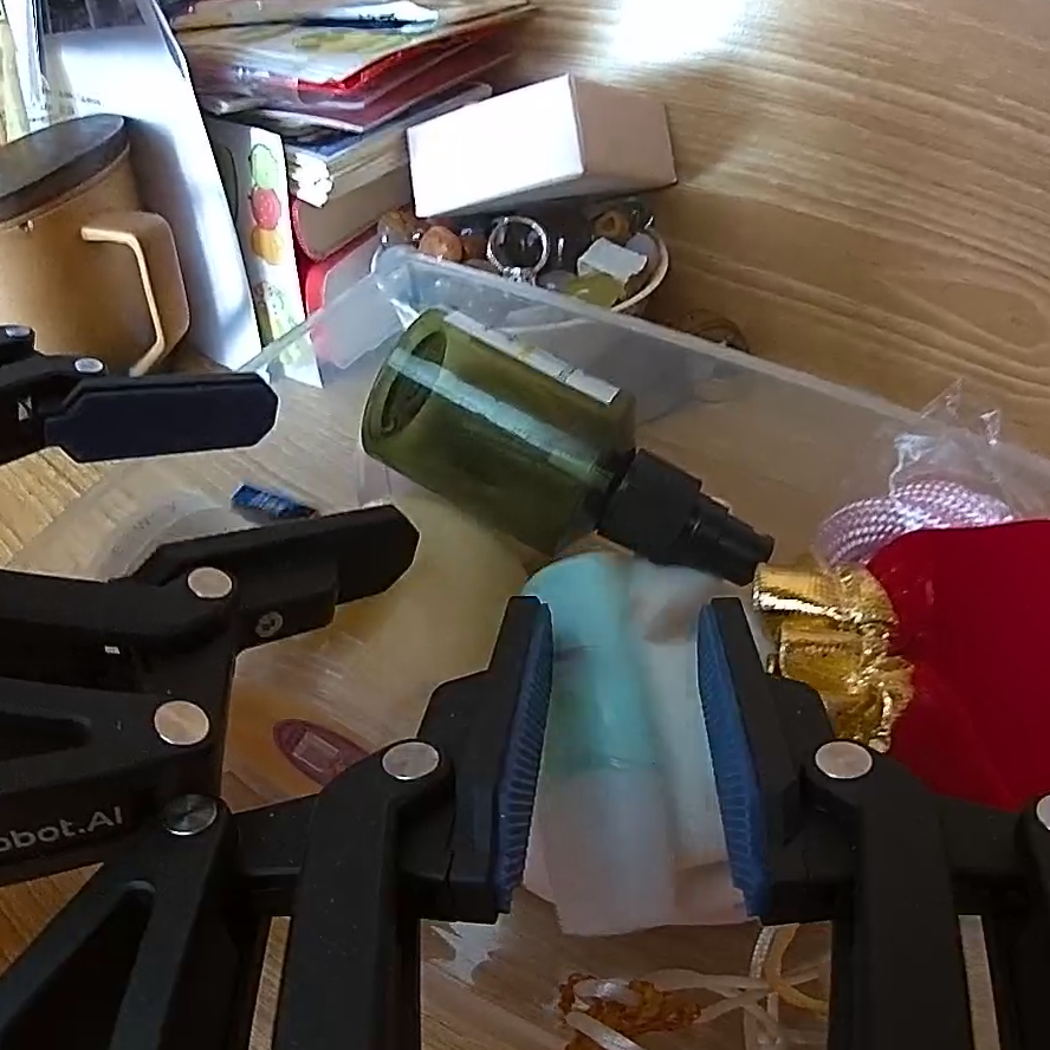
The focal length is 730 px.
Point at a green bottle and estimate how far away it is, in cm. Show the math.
Position in the image: (494, 423)
Endpoints: (532, 547), (612, 387)
Span in the image = √((612 - 532)² + (547 - 387)²) = 179 px
True span ≈ 4.0 cm
Distance = focal length · true span / span in the image = 730 · 4.0 / 179 = 16.3 cm
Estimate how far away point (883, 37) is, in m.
0.21
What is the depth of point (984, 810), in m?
0.07
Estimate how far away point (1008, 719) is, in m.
0.10
